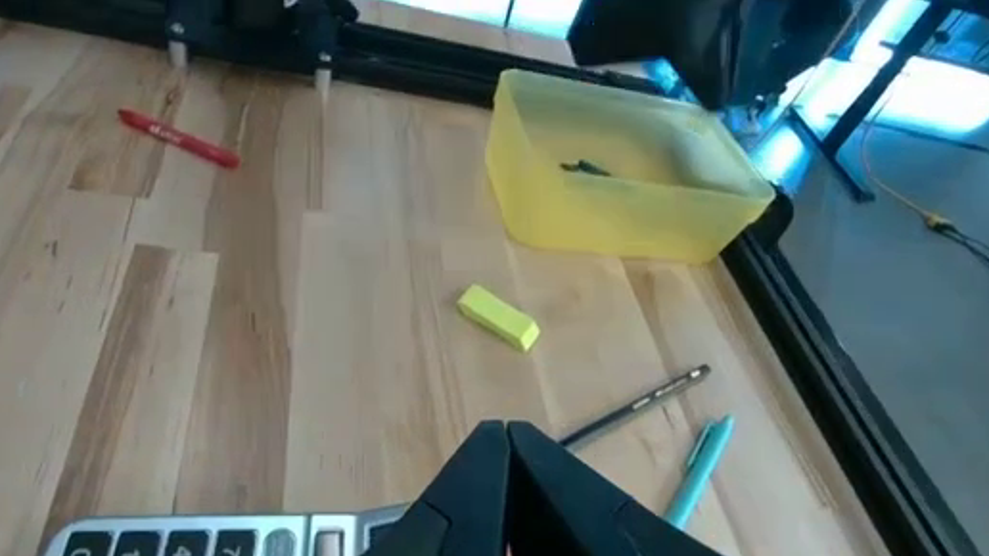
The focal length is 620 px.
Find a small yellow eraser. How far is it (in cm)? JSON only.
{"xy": [482, 307], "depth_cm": 36.8}
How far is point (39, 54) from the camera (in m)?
0.425
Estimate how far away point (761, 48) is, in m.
2.675
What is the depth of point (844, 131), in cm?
287.0
